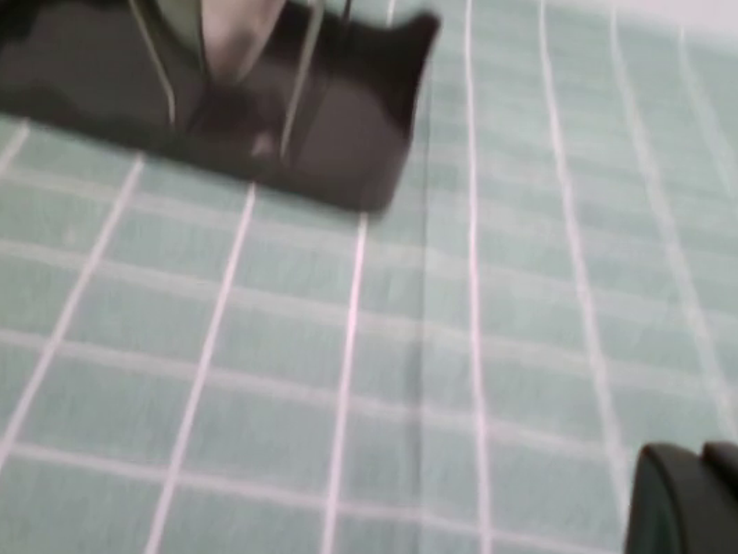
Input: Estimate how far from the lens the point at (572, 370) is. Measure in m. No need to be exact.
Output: around 0.32 metres
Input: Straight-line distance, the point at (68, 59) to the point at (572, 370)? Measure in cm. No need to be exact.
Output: around 27 centimetres
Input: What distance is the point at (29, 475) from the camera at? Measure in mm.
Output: around 244 millimetres
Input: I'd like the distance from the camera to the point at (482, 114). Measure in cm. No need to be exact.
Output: around 44 centimetres
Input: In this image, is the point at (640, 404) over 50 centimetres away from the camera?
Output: no
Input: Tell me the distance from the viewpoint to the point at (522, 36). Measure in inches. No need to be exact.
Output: around 20 inches
